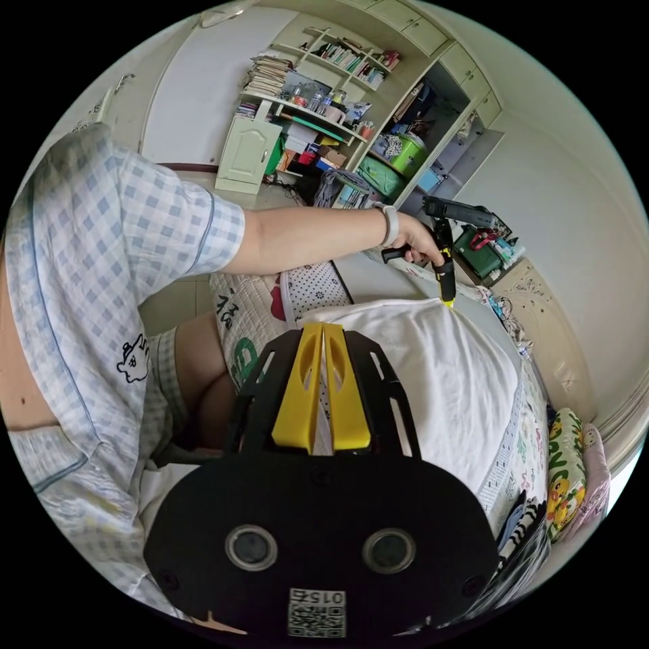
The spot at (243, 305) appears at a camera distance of 26.8 centimeters.
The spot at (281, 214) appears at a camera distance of 21.4 centimeters.
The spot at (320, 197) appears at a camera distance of 153.9 centimeters.
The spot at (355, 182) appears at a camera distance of 127.7 centimeters.
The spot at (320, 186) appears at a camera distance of 146.9 centimeters.
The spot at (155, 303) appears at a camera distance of 66.4 centimeters.
